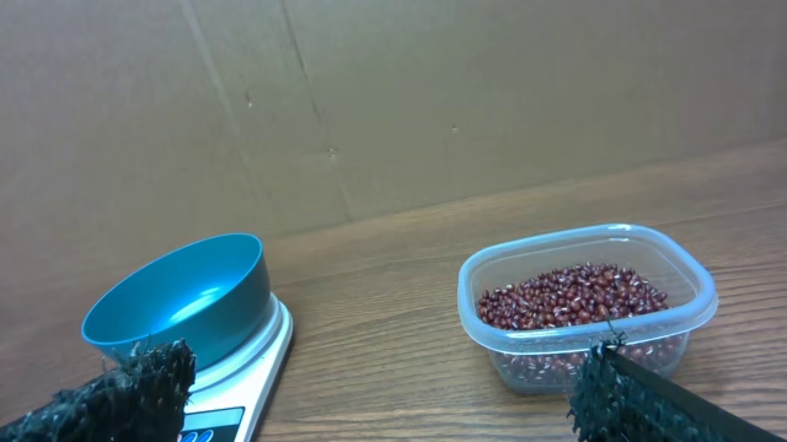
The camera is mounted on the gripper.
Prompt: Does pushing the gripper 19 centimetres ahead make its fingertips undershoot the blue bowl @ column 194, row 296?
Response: yes

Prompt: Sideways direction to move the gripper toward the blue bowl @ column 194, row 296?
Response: left

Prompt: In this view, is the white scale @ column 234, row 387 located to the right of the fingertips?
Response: no

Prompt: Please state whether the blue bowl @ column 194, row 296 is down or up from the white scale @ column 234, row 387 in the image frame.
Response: up

